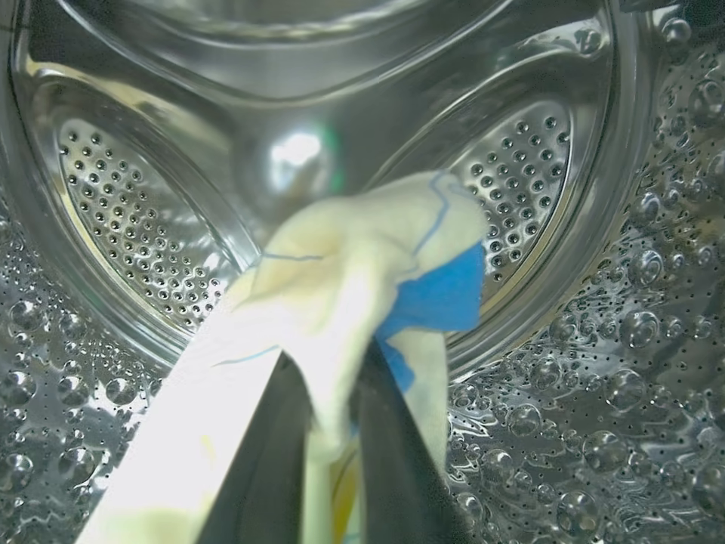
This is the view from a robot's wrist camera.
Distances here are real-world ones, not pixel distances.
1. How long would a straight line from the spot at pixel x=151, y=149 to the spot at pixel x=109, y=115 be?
1.5 in or so.
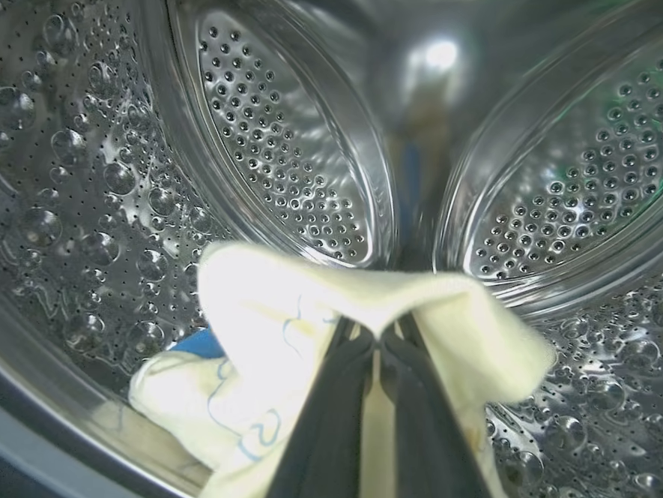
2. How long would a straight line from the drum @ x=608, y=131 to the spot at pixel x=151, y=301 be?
15.4 in or so.
